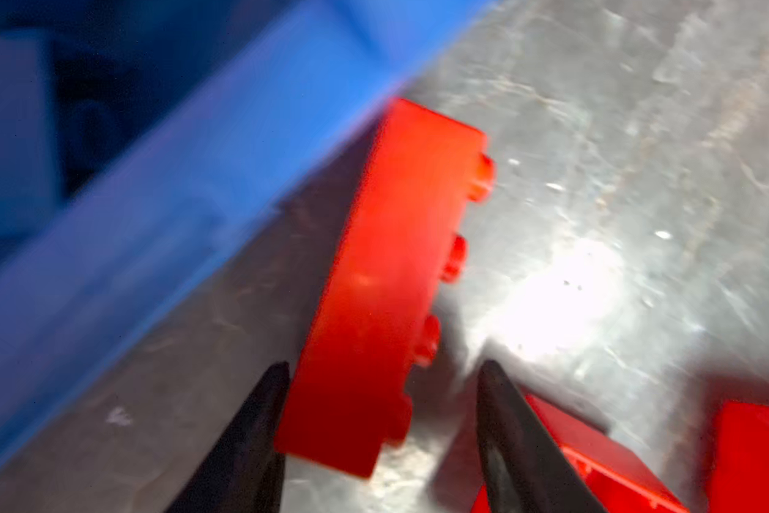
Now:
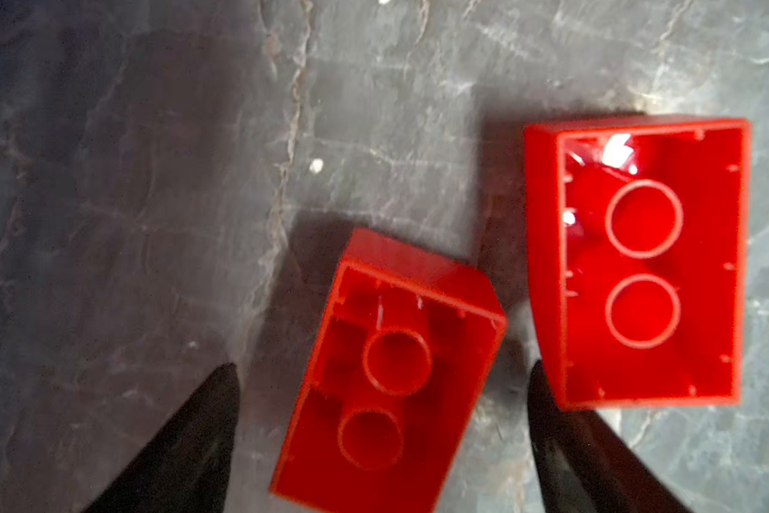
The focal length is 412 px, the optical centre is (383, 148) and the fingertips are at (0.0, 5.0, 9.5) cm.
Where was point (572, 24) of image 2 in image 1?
out of view
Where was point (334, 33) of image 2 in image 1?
[616, 242]
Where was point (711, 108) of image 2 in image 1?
out of view
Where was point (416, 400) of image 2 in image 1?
out of view
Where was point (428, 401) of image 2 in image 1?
out of view
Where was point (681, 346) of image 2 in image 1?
out of view
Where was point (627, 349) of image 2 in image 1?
out of view
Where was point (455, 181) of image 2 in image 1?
[663, 401]
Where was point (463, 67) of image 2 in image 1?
[700, 312]
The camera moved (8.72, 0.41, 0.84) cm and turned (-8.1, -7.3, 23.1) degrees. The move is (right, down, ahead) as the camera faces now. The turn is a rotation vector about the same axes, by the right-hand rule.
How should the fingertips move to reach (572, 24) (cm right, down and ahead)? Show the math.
Same point in image 1: out of view, so can't triangulate
Estimated depth ~ 9.0 cm
Right of the camera ~ 4.1 cm
Down from the camera ~ -2.5 cm
Offset = (right, down, depth) - fingertips = (4.1, -2.5, 9.0) - (0.0, 5.0, 9.5) = (4.1, -7.5, -0.5) cm
Would closing now pinch that exact spot? no
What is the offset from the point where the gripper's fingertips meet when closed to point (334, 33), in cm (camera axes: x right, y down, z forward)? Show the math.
Same point in image 1: (616, 242)
Lens distortion: small
Without the rotation = (616, 242) rotated by (8.1, 7.3, -23.1) degrees = (697, 72)
Disparity in x = 697 - 334 = 363 px
Pixels from centre = 697 - 383 = 314 px
Depth = (focal length * move right - pixels from centre * move ahead) / disparity = (412 * 8.72 - 314 * 0.84) / 363 = (3592.64 - 263.76) / 363 = 3328.88 / 363 = 9.2 cm
Right of the camera ~ -1.1 cm
Down from the camera ~ -2.4 cm
Offset = (right, down, depth) - fingertips = (-1.1, -2.4, 9.2) - (0.0, 5.0, 9.5) = (-1.1, -7.4, -0.3) cm
Would closing now pinch that exact spot? no
